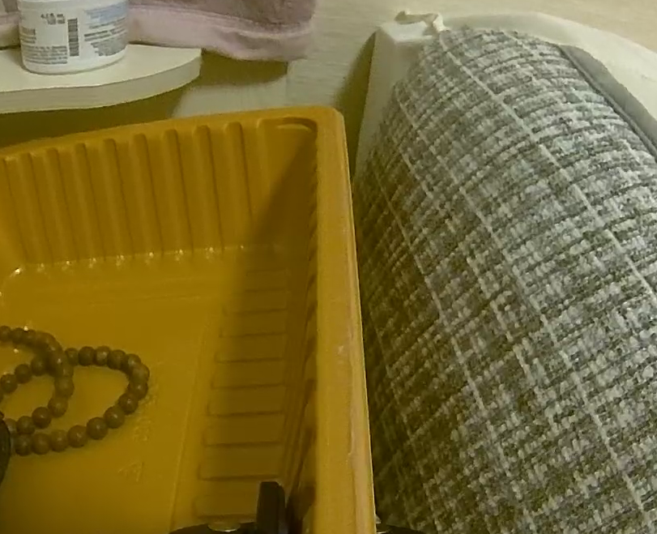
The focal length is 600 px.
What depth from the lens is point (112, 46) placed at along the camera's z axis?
292 millimetres

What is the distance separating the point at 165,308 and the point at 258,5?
19.1cm

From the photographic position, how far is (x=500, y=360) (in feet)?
0.594

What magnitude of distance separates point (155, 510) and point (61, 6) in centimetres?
24.3

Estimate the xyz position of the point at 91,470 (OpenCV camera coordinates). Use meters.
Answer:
(-0.083, 0.069, 0.191)

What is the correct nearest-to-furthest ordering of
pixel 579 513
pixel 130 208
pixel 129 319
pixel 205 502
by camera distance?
pixel 579 513
pixel 205 502
pixel 129 319
pixel 130 208

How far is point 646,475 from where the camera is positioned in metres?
0.138

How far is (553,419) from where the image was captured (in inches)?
6.36

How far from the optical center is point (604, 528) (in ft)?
0.455

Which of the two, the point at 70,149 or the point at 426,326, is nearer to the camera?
the point at 426,326

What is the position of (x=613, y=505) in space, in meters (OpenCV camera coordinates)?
(0.077, 0.061, 0.140)

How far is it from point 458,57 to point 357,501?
0.207m

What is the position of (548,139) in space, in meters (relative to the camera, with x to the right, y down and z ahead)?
(0.077, -0.046, 0.201)

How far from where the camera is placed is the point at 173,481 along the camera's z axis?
0.183 meters

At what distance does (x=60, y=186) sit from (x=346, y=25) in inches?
8.70

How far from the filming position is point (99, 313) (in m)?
0.261

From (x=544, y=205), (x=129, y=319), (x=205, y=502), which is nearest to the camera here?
(x=205, y=502)

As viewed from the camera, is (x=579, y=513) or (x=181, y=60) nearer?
(x=579, y=513)

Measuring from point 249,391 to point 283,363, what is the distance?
0.019 m

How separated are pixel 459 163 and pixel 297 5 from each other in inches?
7.04

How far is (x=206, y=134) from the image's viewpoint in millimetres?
275

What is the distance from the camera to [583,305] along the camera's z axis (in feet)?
0.556

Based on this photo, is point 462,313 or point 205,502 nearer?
point 205,502
